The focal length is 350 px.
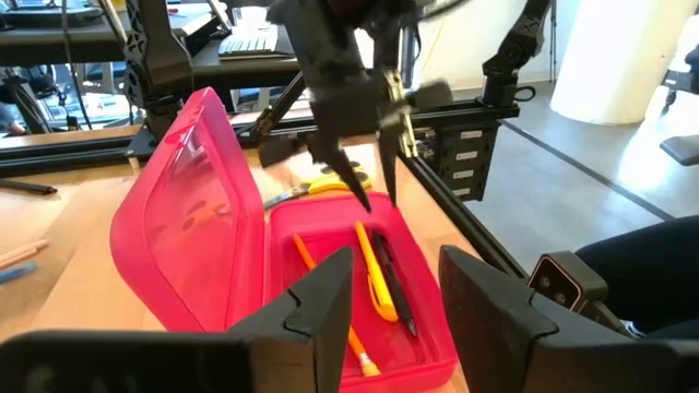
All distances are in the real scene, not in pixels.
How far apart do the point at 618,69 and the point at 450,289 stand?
11.579 feet

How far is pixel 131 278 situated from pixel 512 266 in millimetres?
335

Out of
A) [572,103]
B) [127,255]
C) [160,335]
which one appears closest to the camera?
[160,335]

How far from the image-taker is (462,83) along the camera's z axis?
347.0 cm

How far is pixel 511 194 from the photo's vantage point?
2.042m

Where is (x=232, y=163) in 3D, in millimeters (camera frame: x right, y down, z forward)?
(-114, -35, 333)

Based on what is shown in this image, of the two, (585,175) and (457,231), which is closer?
(457,231)

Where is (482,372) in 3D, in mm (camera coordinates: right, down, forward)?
(28, 37, 76)

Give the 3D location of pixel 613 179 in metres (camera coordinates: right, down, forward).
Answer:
(1.626, -0.129, 2.187)

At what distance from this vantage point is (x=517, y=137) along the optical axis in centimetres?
275.4

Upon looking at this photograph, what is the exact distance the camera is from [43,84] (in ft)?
5.972

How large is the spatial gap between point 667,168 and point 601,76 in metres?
0.963

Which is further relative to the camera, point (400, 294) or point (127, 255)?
point (400, 294)

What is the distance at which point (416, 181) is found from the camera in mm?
513

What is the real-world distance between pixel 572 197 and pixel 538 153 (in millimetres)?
586

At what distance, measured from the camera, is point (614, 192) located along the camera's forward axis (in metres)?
2.064

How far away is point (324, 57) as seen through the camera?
30.2 cm

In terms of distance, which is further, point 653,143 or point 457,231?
point 653,143

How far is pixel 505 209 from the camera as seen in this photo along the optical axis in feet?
6.307

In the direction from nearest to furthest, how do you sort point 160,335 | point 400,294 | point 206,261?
point 160,335 < point 206,261 < point 400,294

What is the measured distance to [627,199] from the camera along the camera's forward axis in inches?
78.57

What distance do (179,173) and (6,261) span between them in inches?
11.91

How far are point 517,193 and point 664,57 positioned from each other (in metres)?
1.911
